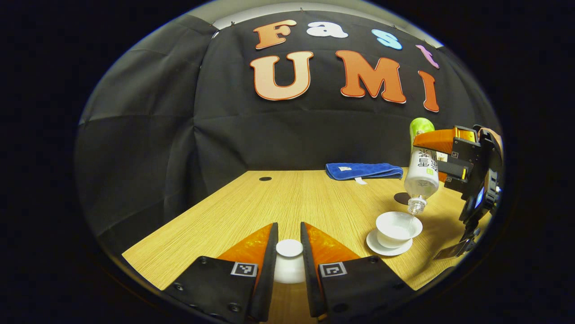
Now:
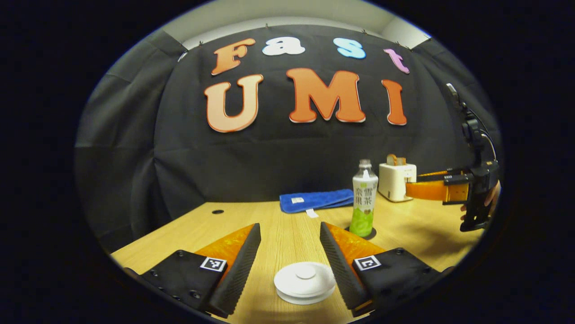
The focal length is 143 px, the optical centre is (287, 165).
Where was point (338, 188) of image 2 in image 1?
[378, 161]
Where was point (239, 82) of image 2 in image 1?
[288, 56]
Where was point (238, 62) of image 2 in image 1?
[283, 39]
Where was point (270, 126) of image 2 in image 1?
[322, 98]
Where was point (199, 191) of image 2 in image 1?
[241, 159]
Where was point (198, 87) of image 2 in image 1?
[241, 60]
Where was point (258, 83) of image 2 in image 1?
[309, 58]
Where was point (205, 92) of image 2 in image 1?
[252, 63]
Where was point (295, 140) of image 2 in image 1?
[345, 113]
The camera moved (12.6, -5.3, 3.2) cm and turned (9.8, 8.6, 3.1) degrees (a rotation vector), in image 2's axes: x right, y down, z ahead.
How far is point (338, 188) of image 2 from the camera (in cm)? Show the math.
Match in image 1: (378, 161)
Lens distortion: too large to triangulate
Estimated depth ≈ 66.6 cm
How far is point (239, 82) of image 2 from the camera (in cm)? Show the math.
Match in image 1: (288, 56)
Lens distortion: too large to triangulate
Estimated depth ≈ 56.8 cm
